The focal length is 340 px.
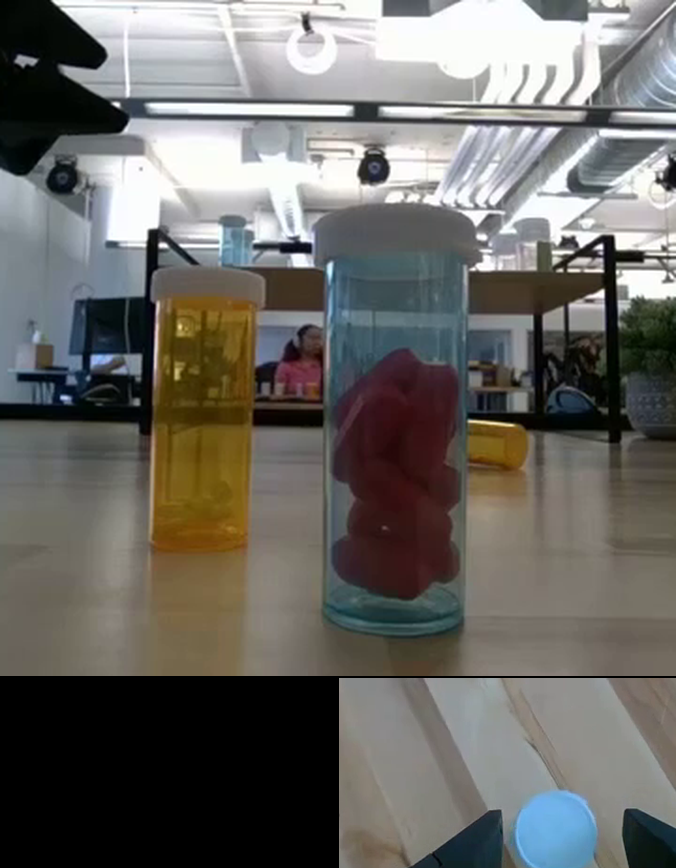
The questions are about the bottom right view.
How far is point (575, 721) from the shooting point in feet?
0.575

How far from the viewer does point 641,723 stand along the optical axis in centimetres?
17.2

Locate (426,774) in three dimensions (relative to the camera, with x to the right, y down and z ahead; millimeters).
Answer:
(-41, 0, 176)

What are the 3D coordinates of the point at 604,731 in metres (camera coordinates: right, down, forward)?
(0.051, -0.021, 0.173)

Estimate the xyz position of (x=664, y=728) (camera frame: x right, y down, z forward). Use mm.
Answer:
(82, -23, 171)

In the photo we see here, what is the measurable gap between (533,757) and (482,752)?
0.026 m

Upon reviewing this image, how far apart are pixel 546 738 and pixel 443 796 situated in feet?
0.197

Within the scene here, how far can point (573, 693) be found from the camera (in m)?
0.178

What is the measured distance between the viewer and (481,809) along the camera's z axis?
0.559 feet

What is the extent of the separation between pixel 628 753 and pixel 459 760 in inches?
3.41

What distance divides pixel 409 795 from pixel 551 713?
0.272 feet

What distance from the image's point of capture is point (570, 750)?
0.566ft

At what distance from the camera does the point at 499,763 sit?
0.174 m

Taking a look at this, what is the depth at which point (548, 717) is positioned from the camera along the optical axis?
0.580 feet

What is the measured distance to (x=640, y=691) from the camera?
6.92 inches

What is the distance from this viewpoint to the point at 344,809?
0.176 metres

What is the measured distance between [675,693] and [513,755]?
9.3cm
